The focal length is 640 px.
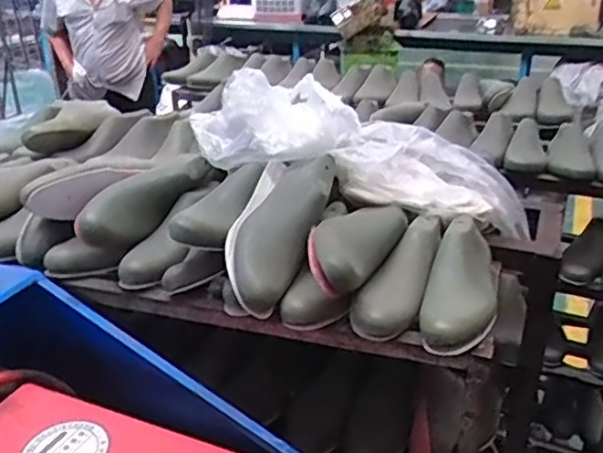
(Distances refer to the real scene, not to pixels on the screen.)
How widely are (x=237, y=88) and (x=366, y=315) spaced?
0.435m

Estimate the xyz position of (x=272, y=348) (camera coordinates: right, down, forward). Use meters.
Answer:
(-0.049, 0.205, 1.081)

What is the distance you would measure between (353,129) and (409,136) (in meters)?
0.120

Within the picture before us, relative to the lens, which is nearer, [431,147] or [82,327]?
[82,327]

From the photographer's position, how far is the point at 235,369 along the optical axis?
1.103 m

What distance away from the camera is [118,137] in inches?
55.67

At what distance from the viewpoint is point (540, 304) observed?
1.405 m

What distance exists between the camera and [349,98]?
1759mm

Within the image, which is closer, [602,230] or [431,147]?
[431,147]

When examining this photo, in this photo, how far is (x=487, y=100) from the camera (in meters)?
1.917

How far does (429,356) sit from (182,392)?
347mm

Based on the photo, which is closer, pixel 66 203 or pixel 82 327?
pixel 82 327

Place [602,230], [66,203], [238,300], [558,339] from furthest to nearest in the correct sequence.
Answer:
[558,339] > [602,230] > [66,203] > [238,300]

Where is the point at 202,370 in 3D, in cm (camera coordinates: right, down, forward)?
(-17.1, 24.7, 110.8)

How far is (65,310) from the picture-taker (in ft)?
3.103

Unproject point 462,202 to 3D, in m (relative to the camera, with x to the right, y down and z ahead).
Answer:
(0.254, -0.038, 1.018)

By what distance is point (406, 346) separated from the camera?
828 mm

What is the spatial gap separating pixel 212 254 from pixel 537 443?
3.696 ft

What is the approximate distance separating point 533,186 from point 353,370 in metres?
0.569

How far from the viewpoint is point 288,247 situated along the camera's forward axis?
2.836ft

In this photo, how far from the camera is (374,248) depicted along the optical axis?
847mm

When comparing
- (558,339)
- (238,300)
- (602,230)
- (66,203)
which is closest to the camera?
(238,300)

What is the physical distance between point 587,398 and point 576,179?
28.35 inches
